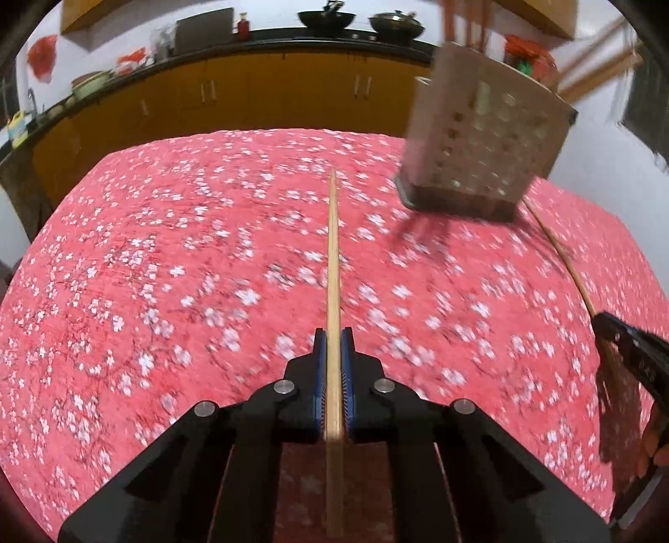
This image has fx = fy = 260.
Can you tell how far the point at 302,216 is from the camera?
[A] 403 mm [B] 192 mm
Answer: B
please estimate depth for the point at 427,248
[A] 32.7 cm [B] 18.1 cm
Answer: B
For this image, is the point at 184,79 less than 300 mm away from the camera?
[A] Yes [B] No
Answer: B
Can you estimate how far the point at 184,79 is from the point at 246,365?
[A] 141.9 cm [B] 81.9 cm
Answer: A
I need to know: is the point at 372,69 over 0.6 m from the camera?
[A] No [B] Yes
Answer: B
